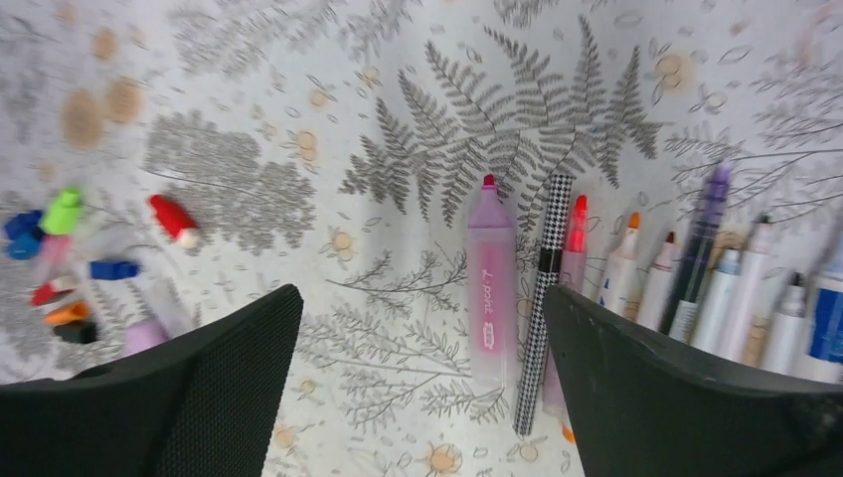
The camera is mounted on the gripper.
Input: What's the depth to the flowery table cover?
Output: 236 millimetres
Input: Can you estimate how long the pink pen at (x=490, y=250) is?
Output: 107 millimetres
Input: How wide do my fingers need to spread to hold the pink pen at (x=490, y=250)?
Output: 24 millimetres
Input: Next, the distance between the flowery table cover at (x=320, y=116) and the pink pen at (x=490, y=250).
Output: 120 millimetres
